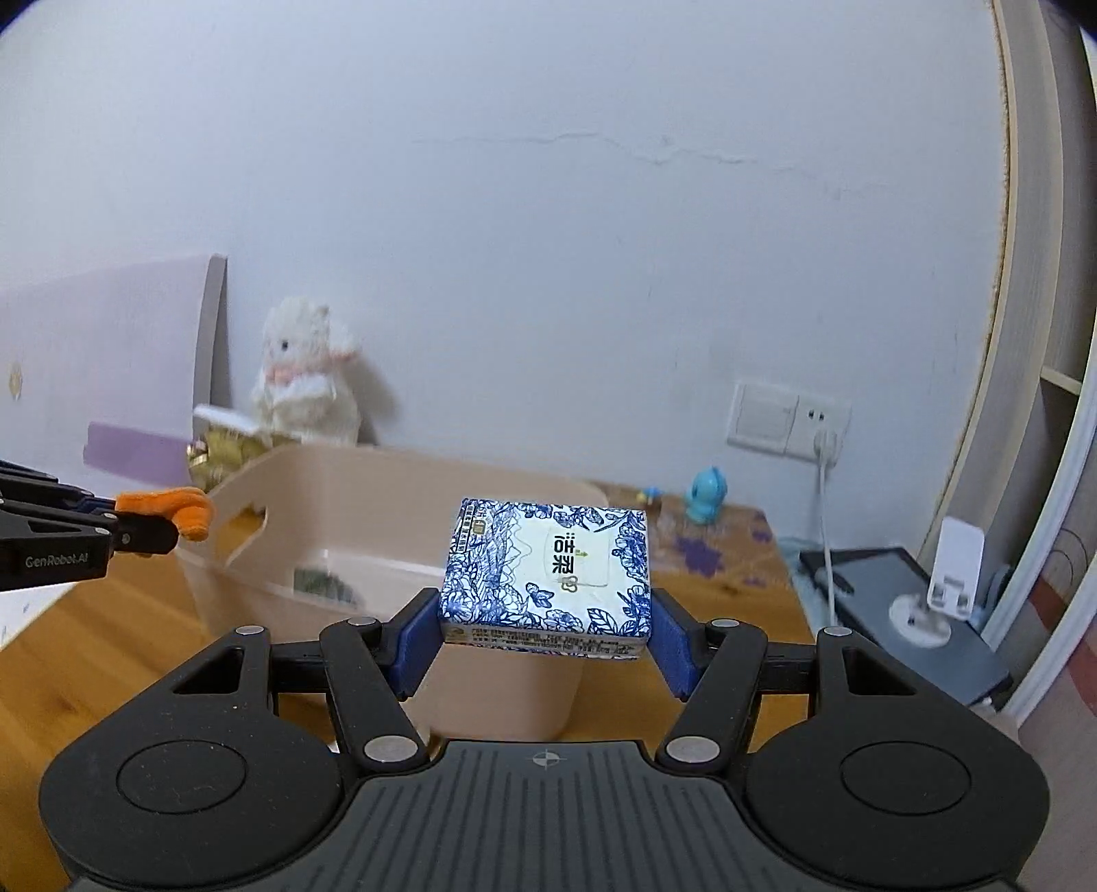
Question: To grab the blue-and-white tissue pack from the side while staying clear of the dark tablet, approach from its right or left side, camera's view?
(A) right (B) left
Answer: (B) left

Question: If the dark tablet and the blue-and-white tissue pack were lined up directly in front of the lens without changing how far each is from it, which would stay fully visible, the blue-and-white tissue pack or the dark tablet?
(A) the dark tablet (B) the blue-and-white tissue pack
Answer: (B) the blue-and-white tissue pack

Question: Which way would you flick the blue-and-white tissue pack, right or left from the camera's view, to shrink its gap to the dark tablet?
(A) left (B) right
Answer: (B) right

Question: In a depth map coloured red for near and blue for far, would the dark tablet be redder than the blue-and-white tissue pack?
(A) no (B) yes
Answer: (A) no

